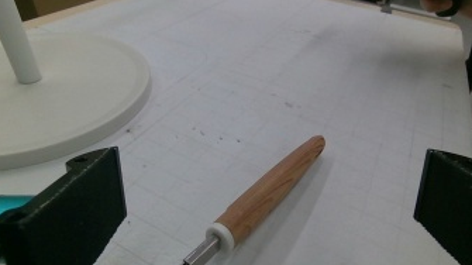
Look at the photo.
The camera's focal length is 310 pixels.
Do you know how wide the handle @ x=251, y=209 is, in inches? 0.7
